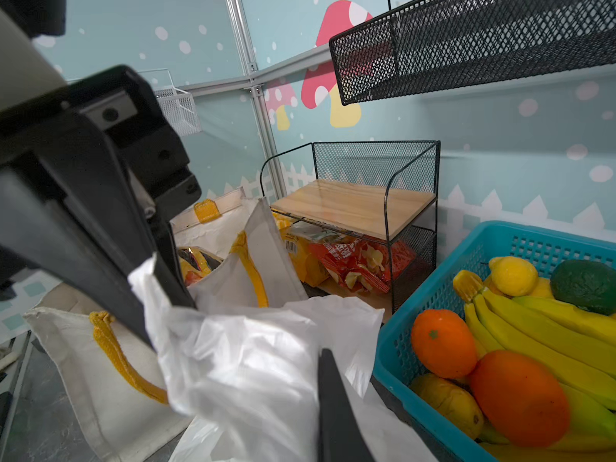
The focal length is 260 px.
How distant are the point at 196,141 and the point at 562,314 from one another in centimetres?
87.1

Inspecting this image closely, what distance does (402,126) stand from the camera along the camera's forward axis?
513 millimetres

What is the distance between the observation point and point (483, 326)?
13.48 inches

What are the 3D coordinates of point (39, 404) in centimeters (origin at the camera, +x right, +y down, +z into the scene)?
(-45.4, 27.5, 46.6)

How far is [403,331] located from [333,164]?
1.570 feet

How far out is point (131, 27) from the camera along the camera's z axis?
0.63m

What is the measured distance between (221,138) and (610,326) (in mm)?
897

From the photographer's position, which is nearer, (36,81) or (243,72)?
(36,81)

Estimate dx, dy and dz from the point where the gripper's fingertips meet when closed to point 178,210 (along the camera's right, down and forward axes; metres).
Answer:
(-0.077, -0.058, 0.054)

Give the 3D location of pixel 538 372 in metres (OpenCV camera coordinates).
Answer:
(0.215, 0.123, 0.237)

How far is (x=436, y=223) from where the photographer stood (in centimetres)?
45.7

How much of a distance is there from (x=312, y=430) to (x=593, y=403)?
1.089ft

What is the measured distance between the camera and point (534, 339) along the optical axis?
31.1 centimetres

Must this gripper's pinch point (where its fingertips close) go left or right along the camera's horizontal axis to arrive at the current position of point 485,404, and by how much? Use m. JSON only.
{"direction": "right", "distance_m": 0.170}

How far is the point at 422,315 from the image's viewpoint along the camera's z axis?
0.996 ft

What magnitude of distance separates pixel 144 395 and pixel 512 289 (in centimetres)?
50.0

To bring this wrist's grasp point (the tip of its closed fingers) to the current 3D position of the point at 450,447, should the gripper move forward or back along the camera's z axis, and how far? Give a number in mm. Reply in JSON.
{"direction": "forward", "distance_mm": 110}

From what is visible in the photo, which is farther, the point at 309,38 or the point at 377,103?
the point at 309,38

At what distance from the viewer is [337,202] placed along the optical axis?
0.49 meters

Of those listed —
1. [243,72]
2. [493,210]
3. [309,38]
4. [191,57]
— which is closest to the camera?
[493,210]

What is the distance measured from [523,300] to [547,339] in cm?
6.4

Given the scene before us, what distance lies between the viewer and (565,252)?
372mm

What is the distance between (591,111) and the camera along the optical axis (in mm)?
306

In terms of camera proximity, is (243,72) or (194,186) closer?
(194,186)

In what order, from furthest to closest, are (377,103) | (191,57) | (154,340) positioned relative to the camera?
(191,57), (377,103), (154,340)

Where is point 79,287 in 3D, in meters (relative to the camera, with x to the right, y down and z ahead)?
(-0.071, 0.016, 0.084)

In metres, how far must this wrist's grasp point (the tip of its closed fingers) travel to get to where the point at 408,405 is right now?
0.20
